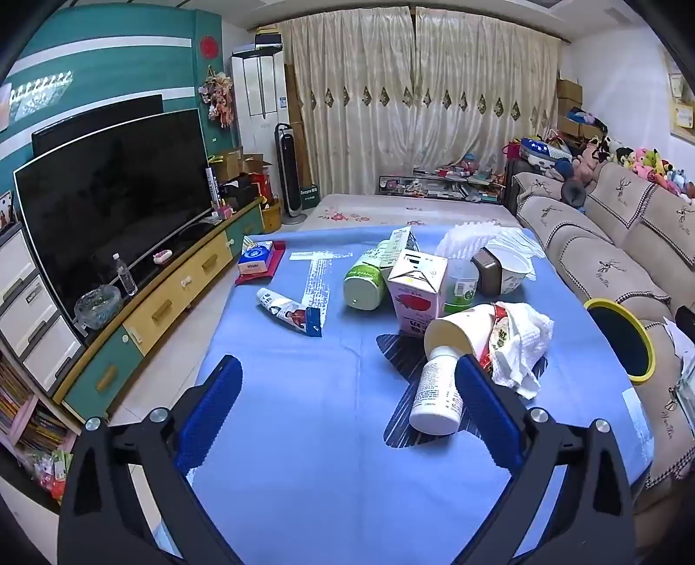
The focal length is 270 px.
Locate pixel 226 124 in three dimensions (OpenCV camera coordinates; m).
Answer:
(-1.069, -1.458, 1.896)

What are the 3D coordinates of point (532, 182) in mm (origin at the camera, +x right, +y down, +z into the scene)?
(1505, -838, 1643)

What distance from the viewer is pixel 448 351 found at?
0.795 feet

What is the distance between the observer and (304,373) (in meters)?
0.28

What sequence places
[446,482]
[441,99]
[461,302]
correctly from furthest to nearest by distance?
[441,99], [461,302], [446,482]

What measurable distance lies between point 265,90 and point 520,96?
2556mm

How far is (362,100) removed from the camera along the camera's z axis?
2248mm

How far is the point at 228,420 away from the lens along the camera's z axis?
9.24 inches

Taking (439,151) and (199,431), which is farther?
(439,151)

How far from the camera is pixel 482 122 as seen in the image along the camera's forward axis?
2104 mm

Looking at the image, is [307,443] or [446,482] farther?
[307,443]

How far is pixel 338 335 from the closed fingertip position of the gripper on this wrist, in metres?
0.20

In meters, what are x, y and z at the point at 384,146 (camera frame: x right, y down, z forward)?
(0.417, -1.491, 2.546)

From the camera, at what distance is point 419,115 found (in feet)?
7.42

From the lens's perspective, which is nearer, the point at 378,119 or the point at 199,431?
the point at 199,431

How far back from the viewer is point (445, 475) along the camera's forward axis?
0.18m

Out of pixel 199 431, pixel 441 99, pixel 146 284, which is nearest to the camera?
pixel 199 431

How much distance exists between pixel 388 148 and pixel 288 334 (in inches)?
108.15

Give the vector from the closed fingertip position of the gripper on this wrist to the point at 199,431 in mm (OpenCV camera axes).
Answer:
(-47, 12, -63)

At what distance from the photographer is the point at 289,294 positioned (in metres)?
0.41

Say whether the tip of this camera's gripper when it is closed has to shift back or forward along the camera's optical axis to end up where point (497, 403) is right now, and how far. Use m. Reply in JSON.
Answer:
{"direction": "back", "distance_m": 0.061}

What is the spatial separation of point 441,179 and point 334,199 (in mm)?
1070

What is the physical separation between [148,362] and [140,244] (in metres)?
0.69

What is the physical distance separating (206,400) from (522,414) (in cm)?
10.3

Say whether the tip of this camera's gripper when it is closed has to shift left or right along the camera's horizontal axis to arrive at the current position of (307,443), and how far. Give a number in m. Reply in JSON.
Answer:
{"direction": "left", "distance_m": 0.035}

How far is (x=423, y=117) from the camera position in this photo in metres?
2.26

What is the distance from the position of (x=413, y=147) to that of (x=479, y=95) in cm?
96.1
